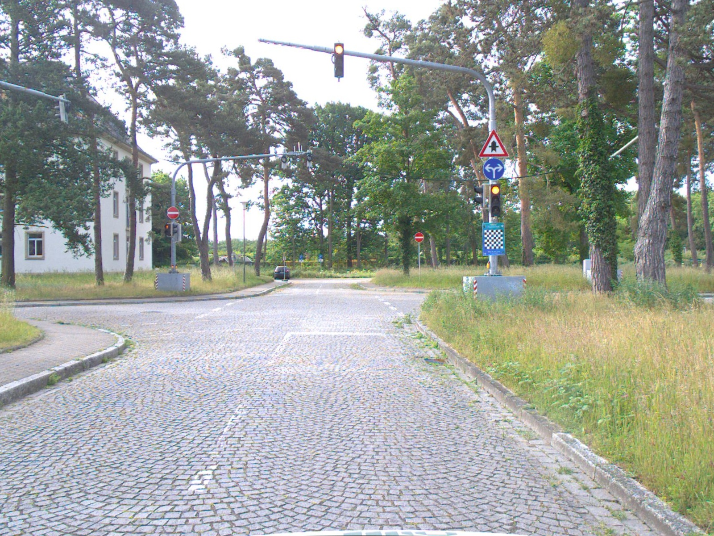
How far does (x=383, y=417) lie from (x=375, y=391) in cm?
158

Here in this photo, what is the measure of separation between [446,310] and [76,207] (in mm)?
20548

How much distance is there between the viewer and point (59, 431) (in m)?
6.98

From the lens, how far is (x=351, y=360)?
453 inches

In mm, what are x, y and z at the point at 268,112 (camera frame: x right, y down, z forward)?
(-7303, -12229, 59473)

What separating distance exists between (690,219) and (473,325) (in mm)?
66211

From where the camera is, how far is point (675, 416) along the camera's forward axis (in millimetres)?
5480

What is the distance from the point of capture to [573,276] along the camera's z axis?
38.3 m

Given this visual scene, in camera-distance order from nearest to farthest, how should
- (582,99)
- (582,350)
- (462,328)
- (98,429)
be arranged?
1. (98,429)
2. (582,350)
3. (462,328)
4. (582,99)

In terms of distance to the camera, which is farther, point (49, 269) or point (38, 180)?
point (49, 269)

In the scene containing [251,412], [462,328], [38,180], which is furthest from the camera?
[38,180]

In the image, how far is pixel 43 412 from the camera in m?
8.03

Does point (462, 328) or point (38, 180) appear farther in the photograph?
point (38, 180)

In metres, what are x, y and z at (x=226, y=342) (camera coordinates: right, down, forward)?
(-2.62, 1.44, 14.51)

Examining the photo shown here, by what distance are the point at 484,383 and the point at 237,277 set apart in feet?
126

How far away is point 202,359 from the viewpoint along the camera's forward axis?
1190 cm

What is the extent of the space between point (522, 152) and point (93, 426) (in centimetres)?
3889

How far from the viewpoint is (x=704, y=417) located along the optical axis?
5.22 metres

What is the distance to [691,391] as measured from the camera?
5.52 metres

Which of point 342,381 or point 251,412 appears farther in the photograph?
point 342,381

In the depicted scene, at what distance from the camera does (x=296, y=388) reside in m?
8.87

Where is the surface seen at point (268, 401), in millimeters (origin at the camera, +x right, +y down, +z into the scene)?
(-983, 1417, 8057)

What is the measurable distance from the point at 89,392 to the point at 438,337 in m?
7.58
